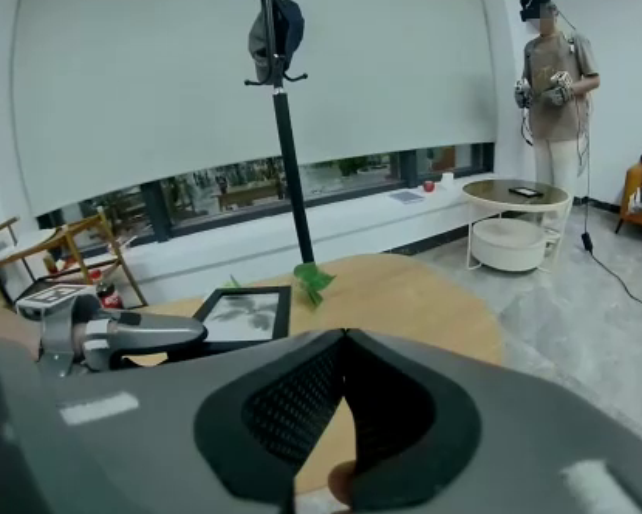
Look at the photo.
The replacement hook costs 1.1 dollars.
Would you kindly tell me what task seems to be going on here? The gripper seems to be working over the wooden table, though the exact task isn't clear.
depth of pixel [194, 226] 1351 millimetres
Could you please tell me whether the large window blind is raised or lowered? The blind is lowered most of the way, leaving a strip of window uncovered at the bottom.
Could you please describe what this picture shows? It shows a room seen from just behind a dark gripper, with a wooden table holding a black-framed picture, a coat stand, a small round side table and a person standing on the right.
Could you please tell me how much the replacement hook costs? The replacement hook costs 1.1 dollars.
